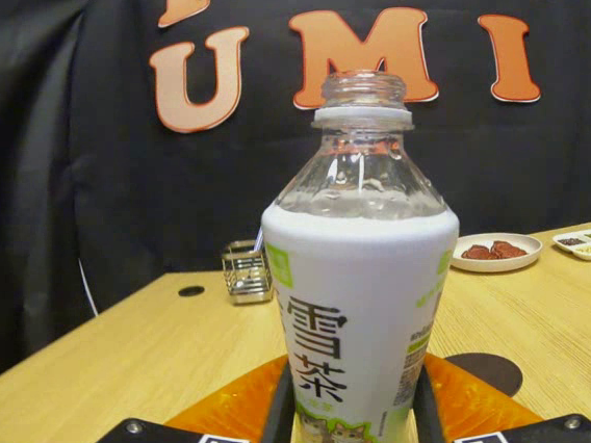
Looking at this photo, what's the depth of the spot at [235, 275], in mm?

537 millimetres

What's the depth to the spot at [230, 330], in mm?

448 millimetres

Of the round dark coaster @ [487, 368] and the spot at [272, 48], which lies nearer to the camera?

The round dark coaster @ [487, 368]

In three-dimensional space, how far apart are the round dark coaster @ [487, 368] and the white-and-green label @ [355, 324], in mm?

257 millimetres

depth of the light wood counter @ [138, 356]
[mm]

395 millimetres

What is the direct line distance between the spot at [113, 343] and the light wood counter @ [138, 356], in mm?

78 millimetres

